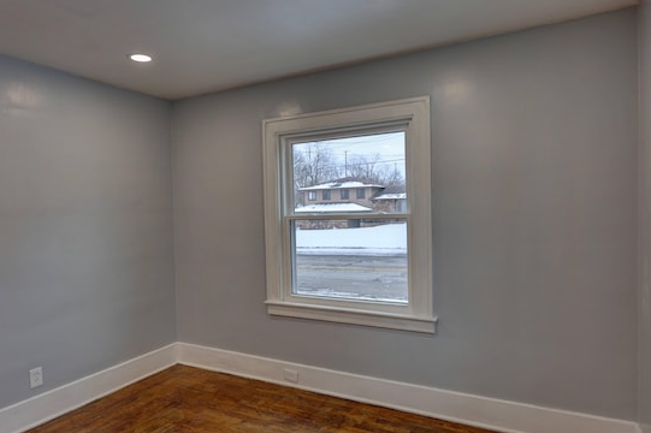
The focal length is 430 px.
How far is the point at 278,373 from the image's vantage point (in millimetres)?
3533

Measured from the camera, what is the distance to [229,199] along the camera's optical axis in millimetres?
3754

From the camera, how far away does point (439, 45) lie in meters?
2.85

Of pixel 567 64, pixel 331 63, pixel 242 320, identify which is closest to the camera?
pixel 567 64

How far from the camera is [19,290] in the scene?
111 inches

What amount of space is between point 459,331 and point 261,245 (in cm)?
168

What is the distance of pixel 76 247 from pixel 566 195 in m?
3.37

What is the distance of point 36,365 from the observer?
2.91m

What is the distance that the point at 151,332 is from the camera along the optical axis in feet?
12.5

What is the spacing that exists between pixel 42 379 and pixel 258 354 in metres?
1.57

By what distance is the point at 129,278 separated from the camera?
11.9 ft

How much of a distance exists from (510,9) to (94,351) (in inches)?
145

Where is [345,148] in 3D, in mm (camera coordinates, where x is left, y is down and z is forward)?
(-155, -522, 3326)

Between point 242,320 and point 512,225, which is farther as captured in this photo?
point 242,320

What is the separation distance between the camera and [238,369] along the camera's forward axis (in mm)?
3724

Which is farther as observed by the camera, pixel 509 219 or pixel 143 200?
pixel 143 200

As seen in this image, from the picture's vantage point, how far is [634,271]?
2416mm

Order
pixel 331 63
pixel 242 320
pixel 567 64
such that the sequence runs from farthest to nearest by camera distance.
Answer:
pixel 242 320 → pixel 331 63 → pixel 567 64

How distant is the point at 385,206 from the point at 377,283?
22.7 inches

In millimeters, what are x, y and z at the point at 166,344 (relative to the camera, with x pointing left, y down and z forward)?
(1482, 1195, 3956)

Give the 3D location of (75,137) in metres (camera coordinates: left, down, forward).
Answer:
(1.89, -0.59, 3.20)

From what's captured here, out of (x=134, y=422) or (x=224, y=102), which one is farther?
(x=224, y=102)

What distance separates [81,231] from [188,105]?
146 cm
